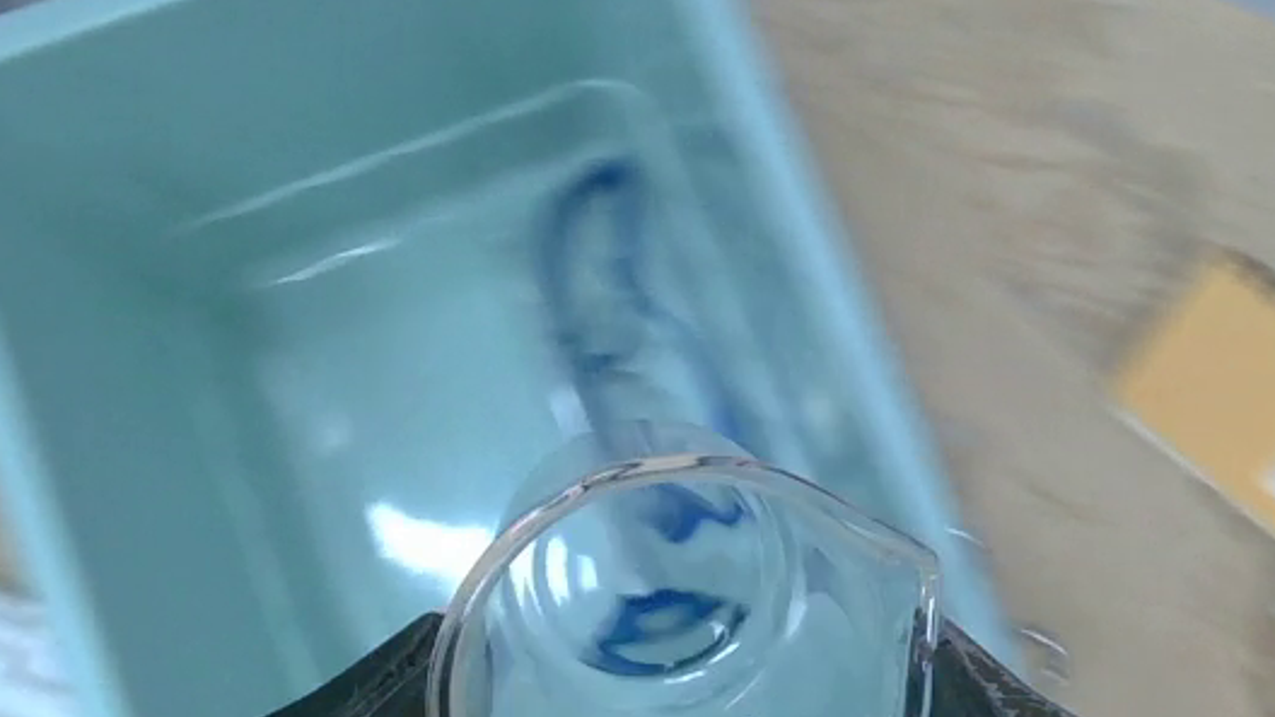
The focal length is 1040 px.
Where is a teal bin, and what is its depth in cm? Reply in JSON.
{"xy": [22, 187], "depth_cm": 29.0}
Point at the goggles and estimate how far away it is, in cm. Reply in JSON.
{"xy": [583, 274], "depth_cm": 40.5}
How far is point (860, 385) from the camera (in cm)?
26.1
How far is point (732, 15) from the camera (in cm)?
27.5
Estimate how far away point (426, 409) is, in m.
0.396
